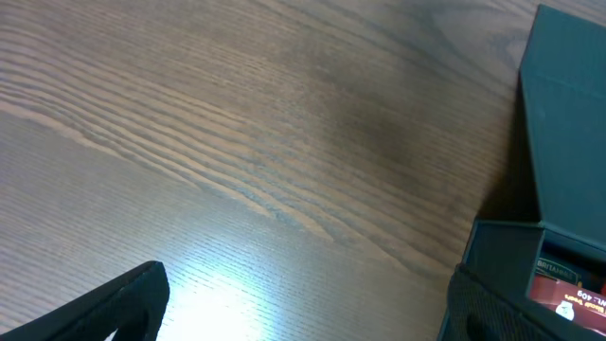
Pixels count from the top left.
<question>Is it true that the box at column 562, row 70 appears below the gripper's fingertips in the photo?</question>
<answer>No.</answer>
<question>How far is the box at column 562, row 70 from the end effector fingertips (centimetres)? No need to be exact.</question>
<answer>37 cm.</answer>
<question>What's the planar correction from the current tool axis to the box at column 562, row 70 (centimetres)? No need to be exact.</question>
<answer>27 cm to the right and 3 cm up.</answer>
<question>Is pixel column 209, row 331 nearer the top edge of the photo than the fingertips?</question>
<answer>No.</answer>
